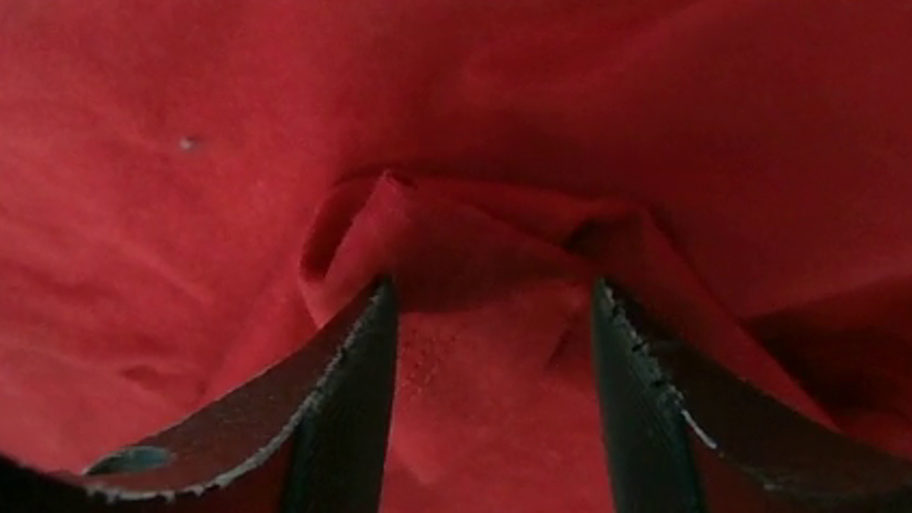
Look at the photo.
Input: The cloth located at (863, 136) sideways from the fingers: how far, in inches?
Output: Right 2.2 inches
